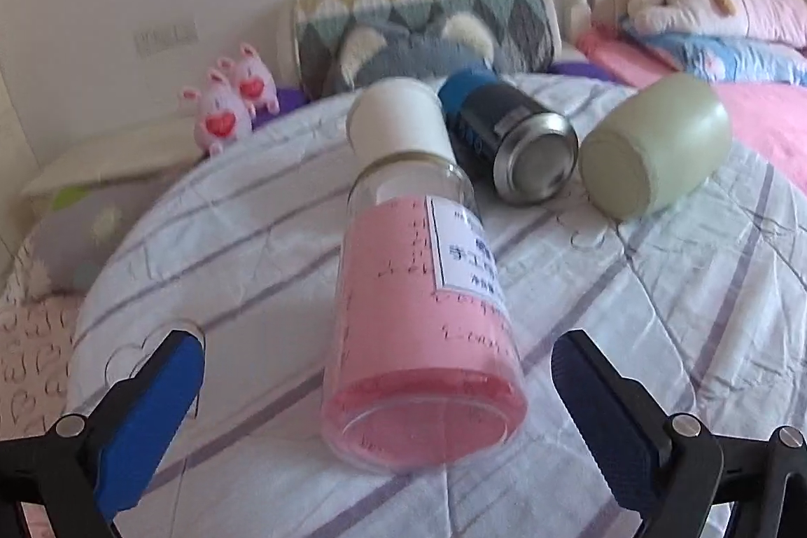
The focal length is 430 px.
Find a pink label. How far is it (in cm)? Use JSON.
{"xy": [420, 301], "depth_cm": 13.0}
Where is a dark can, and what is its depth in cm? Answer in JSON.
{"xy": [525, 146], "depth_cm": 24.5}
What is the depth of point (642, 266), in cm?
20.3
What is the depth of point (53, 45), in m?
1.288
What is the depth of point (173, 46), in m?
1.297
